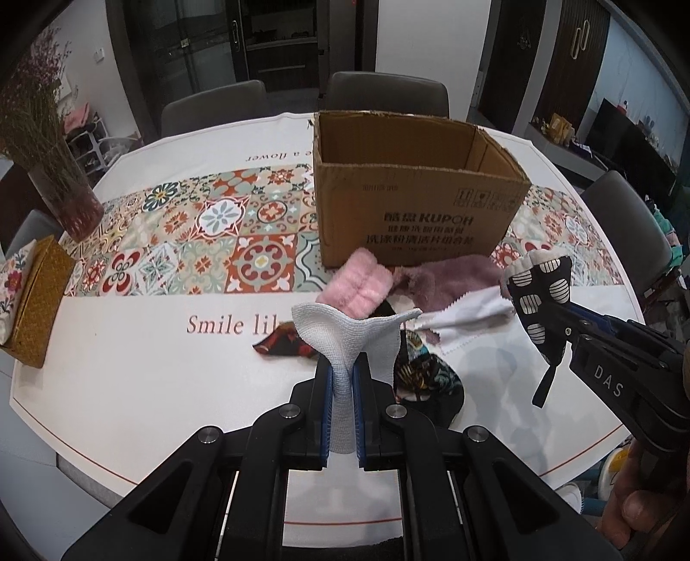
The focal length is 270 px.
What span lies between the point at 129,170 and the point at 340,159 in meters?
0.689

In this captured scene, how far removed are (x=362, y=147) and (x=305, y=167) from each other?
17.5 centimetres

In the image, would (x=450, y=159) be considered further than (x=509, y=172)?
Yes

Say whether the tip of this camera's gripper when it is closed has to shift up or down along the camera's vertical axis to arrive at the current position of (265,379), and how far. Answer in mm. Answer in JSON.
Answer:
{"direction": "down", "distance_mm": 59}

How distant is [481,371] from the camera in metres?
0.273

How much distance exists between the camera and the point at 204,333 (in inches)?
11.65

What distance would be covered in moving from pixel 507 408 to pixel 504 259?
226 mm

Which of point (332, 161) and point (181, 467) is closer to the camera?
point (181, 467)

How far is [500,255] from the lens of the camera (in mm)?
363

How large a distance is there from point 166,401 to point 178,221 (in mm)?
314

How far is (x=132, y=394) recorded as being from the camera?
0.247 meters

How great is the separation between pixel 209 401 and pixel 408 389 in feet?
0.711

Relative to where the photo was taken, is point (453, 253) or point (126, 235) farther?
point (126, 235)

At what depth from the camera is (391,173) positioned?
21.5 cm

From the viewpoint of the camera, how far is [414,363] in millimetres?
237

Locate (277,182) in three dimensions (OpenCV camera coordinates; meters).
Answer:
(-0.117, -0.202, 0.444)

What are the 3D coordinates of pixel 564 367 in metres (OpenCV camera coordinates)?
(0.316, 0.105, 0.266)

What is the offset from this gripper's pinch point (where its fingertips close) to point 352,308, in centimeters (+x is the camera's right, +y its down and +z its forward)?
(1.1, -2.0, 13.3)

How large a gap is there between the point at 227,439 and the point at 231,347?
0.239m

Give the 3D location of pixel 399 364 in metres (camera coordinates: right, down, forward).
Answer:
(0.054, 0.067, 0.241)

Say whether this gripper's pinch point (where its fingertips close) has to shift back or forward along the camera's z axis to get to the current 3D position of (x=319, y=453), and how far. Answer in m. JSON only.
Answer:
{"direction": "back", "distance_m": 0.064}

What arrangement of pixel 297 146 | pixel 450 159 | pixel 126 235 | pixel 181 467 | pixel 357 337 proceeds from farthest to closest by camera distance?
pixel 297 146
pixel 126 235
pixel 450 159
pixel 357 337
pixel 181 467

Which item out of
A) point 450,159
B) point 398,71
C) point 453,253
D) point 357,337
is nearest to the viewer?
point 357,337

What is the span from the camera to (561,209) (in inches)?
17.58

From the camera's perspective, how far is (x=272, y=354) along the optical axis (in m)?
0.279

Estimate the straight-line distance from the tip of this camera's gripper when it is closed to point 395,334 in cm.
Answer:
3.1

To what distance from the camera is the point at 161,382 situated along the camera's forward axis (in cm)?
26.0
